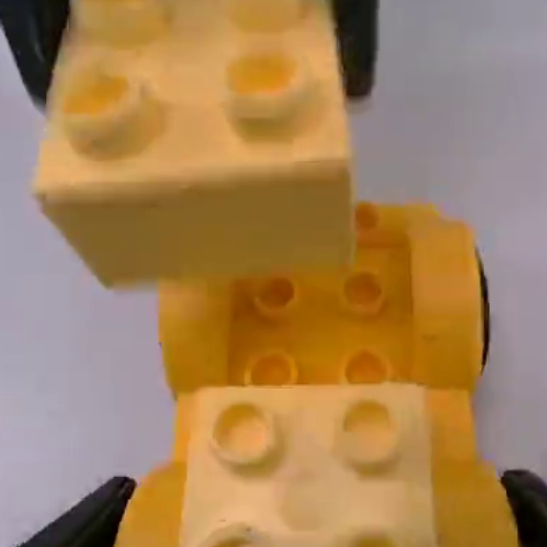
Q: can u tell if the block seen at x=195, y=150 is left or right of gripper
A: Left
